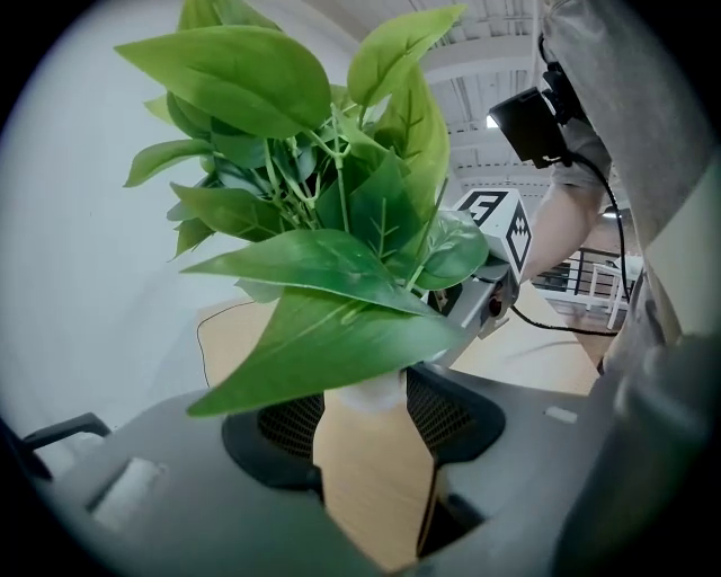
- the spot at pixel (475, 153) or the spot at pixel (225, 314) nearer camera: The spot at pixel (225, 314)
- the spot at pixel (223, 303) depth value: 53 cm
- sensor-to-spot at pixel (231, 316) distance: 46 cm
